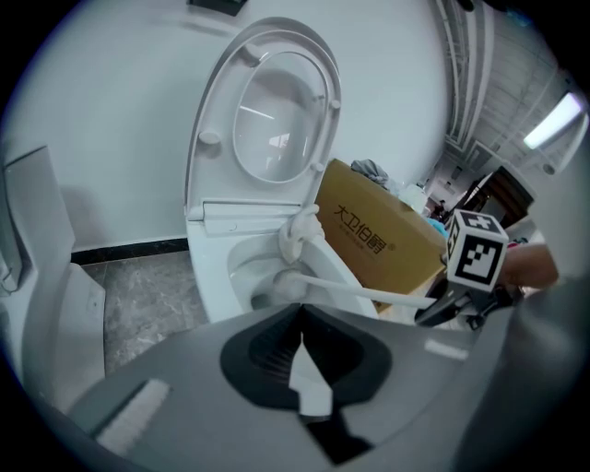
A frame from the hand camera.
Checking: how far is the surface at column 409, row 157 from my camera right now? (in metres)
1.363 metres.
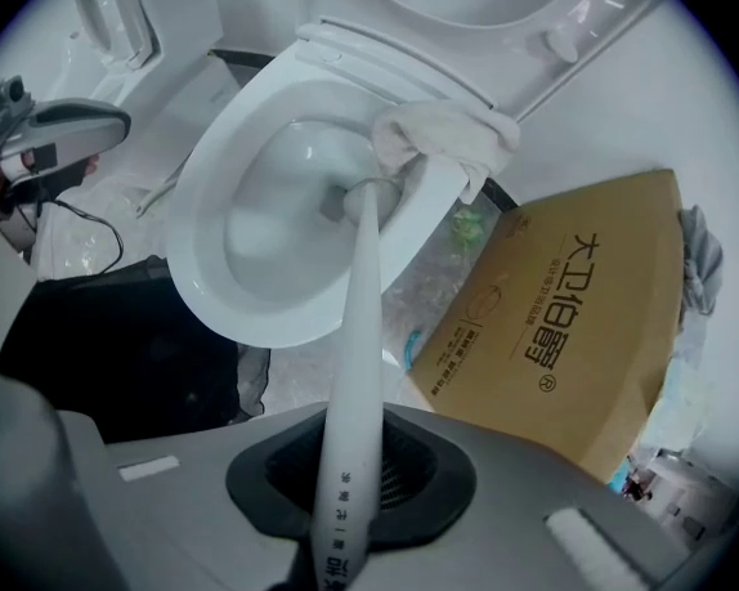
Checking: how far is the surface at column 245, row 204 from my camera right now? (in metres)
0.295 metres.
